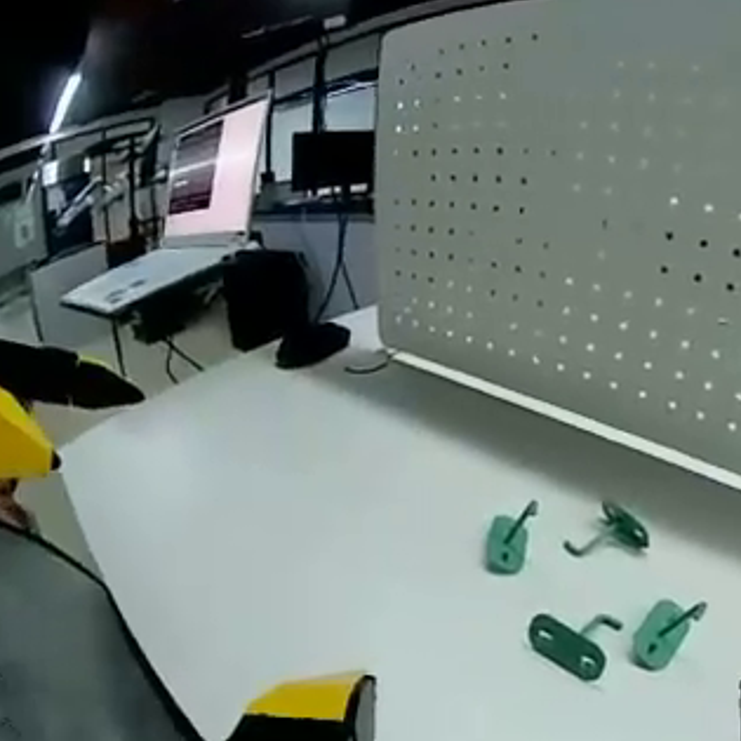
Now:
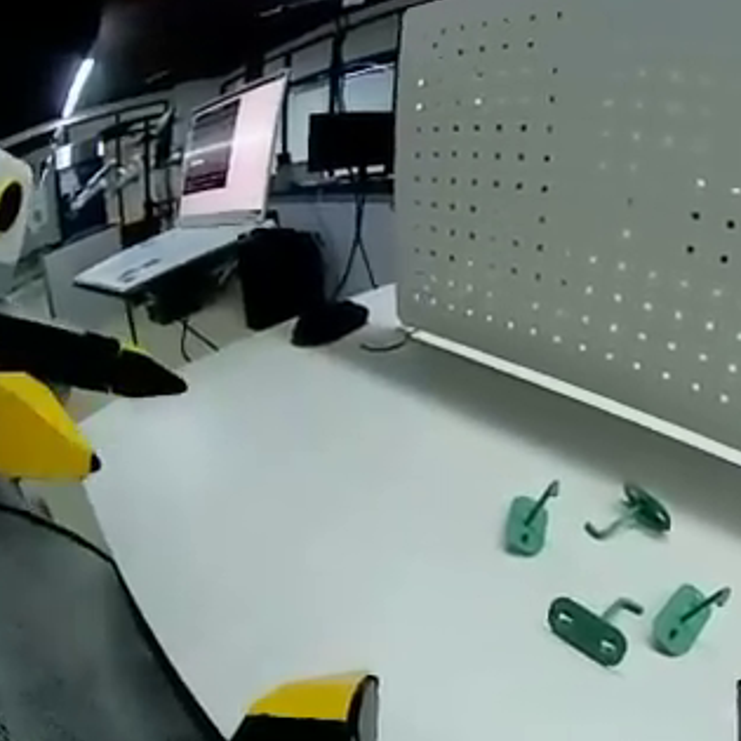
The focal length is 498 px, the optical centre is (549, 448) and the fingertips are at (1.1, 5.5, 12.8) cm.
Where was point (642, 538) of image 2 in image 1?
[620, 554]
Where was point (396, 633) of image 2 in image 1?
[380, 650]
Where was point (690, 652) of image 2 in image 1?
[669, 666]
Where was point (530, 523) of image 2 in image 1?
[510, 541]
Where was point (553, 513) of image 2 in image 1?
[533, 532]
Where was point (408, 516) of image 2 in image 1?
[390, 536]
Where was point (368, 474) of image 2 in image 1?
[351, 495]
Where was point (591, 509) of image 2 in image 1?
[570, 527]
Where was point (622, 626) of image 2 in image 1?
[601, 642]
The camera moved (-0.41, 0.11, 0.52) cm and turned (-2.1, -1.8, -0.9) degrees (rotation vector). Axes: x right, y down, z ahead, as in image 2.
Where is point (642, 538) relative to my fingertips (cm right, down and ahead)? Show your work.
In image 1: (620, 554)
Lens distortion: small
Without the rotation = (620, 554) rotated by (2.1, 1.8, 0.9) degrees = (634, 537)
Parallax in x = 634 − 642 = -8 px, too small to triangulate
Depth ≈ 30.5 cm
Right of the camera = (x − centre x) × depth / focal length = (642 − 549) × 30.5 / 498 = 5.7 cm
Down from the camera = (y − centre y) × depth / focal length = (538 − 448) × 30.5 / 498 = 5.5 cm
Offset = (right, down, depth) − fingertips = (5.7, 5.5, 30.5) − (1.1, 5.5, 12.8) = (4.6, 0.0, 17.7) cm
Between the fingers? no
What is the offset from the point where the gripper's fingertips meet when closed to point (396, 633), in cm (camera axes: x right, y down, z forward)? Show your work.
In image 1: (380, 650)
Lens distortion: too large to triangulate
Depth ≈ 23.3 cm
Right of the camera ≈ -7.8 cm
Down from the camera ≈ 9.5 cm
Offset = (right, down, depth) − fingertips = (-7.8, 9.5, 23.3) − (1.1, 5.5, 12.8) = (-8.9, 4.0, 10.5) cm
Between the fingers? no
